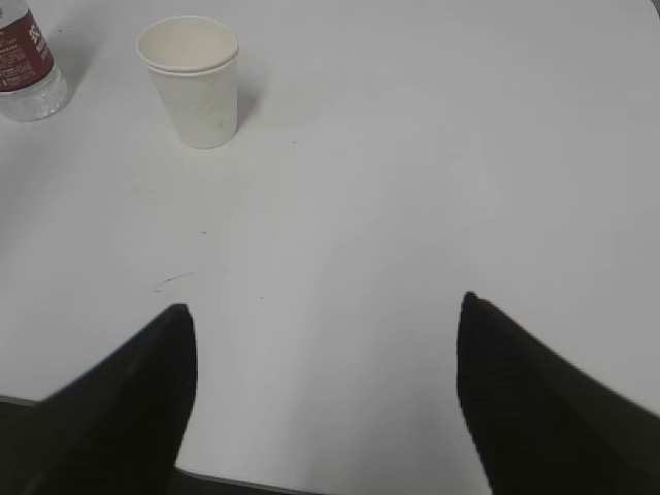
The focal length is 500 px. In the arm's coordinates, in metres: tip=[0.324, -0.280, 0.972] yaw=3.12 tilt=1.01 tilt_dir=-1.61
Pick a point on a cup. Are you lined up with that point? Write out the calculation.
Cup: at (191, 81)
Spot straight below the gripper: (314, 471)
Error right in the picture ≈ -0.091 m
Error up in the picture ≈ 0.252 m
Picture right, in the arm's axes = (cos(yaw), sin(yaw)) = (cos(3.12), sin(3.12)) = (-1.000, 0.022)
Picture up, in the arm's axes = (-sin(yaw), cos(yaw)) = (-0.022, -1.000)
Move = error right · picture right + error up · picture up = -0.091 · (-1.000, 0.022) + 0.252 · (-0.022, -1.000) = (0.085, -0.254) m
Target = tip + move = (0.324, -0.280) + (0.085, -0.254) = (0.409, -0.534) m
Distance to move = √(0.085² + (-0.254)²) = 0.268 m
Lined up (within 0.02 m)? 0.268 ≥ 0.02, so no
